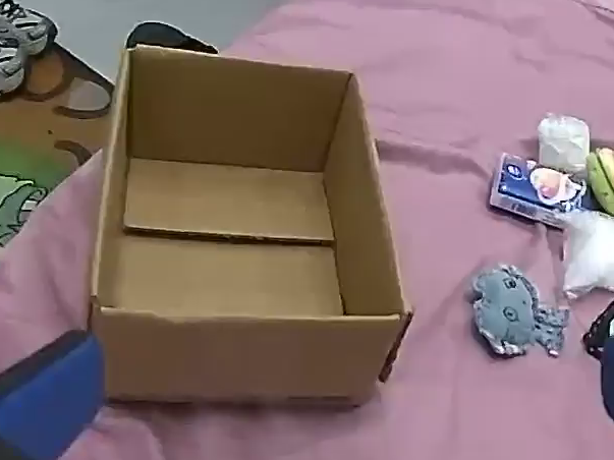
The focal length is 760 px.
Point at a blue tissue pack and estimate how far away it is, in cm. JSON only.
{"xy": [542, 192], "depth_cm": 56.9}
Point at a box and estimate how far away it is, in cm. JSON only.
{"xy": [241, 243], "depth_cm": 50.4}
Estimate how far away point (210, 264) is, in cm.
48.5
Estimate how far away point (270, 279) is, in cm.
48.9
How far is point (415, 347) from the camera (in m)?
0.472
